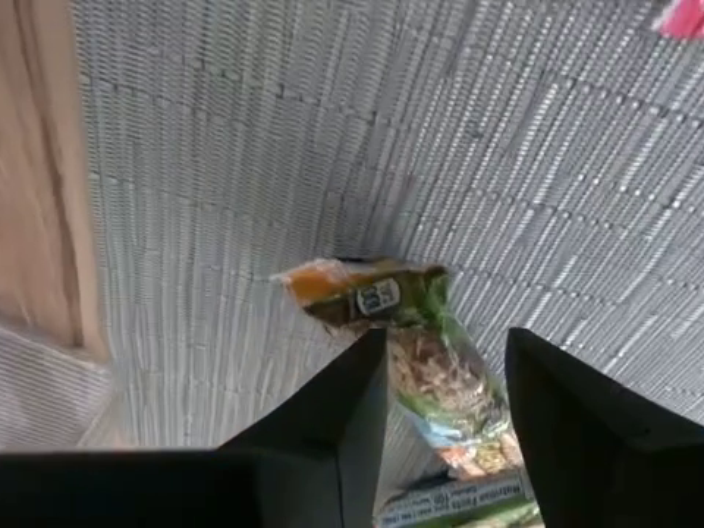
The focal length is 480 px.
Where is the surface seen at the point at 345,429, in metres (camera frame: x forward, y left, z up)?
(0.063, 0.001, -0.022)

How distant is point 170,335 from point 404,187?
0.302 ft

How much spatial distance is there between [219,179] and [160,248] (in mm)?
30

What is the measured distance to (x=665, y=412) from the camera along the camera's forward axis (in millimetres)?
62

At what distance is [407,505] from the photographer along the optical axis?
0.193 m

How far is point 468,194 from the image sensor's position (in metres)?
0.118

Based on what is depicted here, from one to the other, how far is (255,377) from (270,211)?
69 millimetres

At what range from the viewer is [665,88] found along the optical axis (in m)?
0.097

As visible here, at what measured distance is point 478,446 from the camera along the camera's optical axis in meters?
0.153

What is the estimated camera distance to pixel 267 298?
146 millimetres

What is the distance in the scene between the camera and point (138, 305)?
152 millimetres

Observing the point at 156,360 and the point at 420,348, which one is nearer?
the point at 420,348

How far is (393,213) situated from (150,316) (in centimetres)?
8.5

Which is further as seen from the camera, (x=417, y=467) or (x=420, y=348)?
(x=417, y=467)

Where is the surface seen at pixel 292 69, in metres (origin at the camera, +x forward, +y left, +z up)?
(0.104, 0.012, 0.042)

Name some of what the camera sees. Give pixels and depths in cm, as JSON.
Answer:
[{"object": "green-wrapped granola bar", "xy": [430, 368], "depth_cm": 12.6}]

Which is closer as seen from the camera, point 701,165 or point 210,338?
point 701,165

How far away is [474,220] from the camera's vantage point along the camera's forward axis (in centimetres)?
12.3
